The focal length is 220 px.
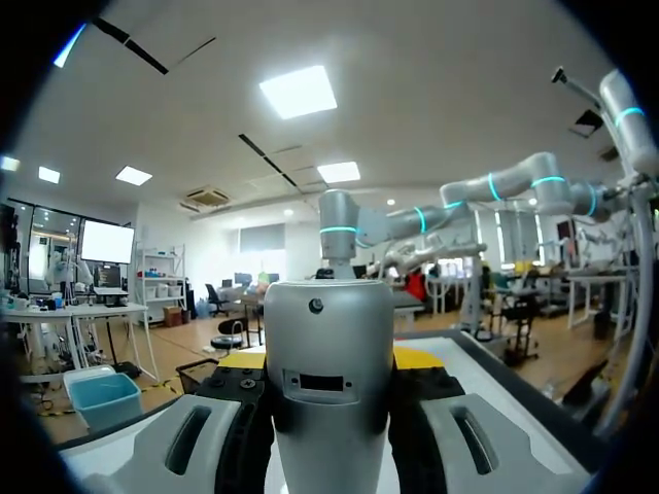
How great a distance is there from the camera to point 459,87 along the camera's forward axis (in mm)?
1370

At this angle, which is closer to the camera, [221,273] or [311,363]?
[311,363]

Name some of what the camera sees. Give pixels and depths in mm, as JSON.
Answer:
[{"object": "probe", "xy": [330, 351], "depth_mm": 67}]

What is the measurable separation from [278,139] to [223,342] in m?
2.311

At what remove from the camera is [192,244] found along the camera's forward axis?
451.0cm

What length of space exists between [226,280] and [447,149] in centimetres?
553.6

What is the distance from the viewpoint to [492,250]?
13.759 ft

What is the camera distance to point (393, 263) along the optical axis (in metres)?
1.730

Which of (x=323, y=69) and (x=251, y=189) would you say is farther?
(x=251, y=189)

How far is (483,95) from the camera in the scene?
1.359 metres

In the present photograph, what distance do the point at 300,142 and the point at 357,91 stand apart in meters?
1.075

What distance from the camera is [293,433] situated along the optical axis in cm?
6.5

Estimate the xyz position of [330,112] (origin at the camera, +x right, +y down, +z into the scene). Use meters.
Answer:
(-0.048, -1.492, 1.945)

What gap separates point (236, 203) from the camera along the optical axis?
436.9 cm

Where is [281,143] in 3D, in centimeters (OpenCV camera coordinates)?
(-67.0, -140.6, 245.1)

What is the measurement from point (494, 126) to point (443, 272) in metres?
3.337

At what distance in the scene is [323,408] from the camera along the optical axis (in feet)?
0.211

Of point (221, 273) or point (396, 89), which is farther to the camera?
point (221, 273)
